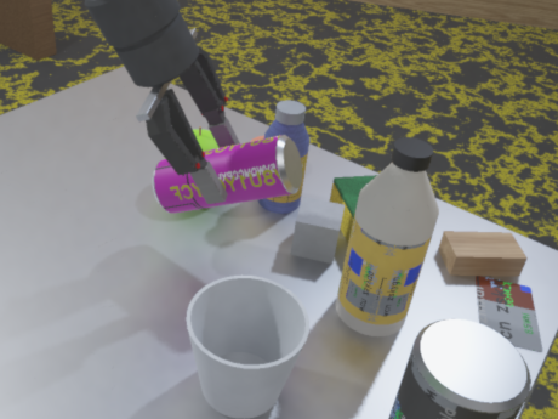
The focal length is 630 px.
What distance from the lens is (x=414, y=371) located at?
0.414 m

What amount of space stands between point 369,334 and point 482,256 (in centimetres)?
15.3

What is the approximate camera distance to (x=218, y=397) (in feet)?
1.542

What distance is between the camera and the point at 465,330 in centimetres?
43.3

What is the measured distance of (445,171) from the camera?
208.1 centimetres

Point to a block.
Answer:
(482, 254)

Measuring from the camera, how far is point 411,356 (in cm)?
42.0

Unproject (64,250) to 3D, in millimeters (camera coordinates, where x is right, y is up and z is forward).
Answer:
(-211, -41, 610)

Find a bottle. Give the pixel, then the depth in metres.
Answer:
(388,242), 0.504 metres

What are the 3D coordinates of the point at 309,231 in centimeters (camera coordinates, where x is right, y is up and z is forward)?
(3.0, -2.1, 62.0)

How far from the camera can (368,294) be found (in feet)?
1.775

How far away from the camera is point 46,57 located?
2.465m

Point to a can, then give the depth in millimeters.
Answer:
(454, 403), 390 millimeters

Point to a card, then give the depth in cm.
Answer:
(508, 311), 61.2 cm

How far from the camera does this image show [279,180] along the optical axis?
21.07 inches
